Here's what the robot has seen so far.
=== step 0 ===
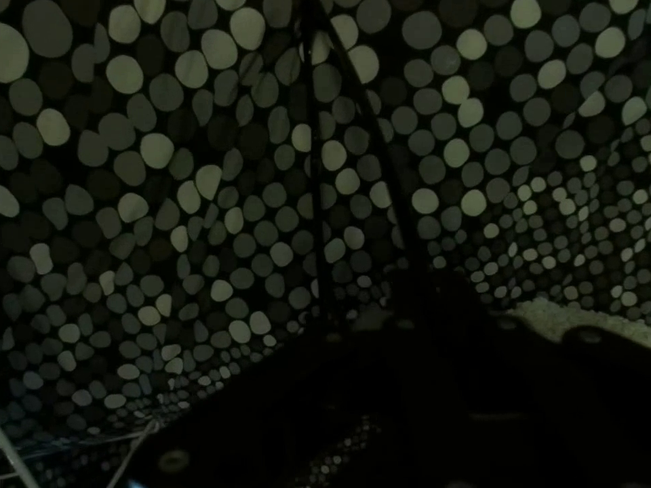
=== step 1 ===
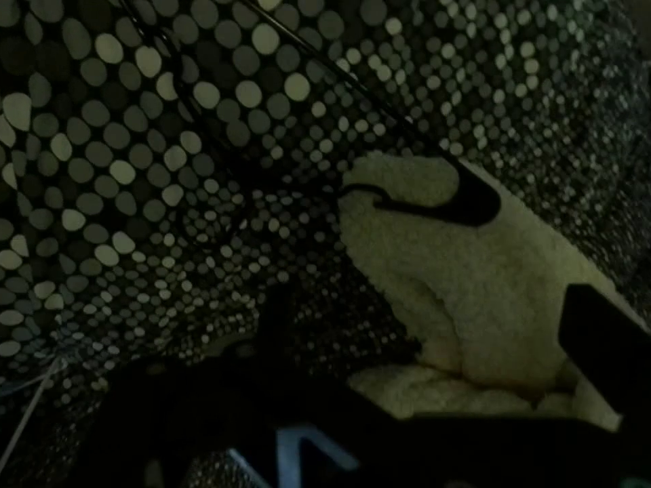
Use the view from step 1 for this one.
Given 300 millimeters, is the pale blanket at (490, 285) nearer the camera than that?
No.

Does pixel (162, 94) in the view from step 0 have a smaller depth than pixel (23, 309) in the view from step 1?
Yes.

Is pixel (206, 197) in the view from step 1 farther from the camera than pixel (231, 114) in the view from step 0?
Yes.

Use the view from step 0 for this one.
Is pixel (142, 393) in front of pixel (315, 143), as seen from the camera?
No.

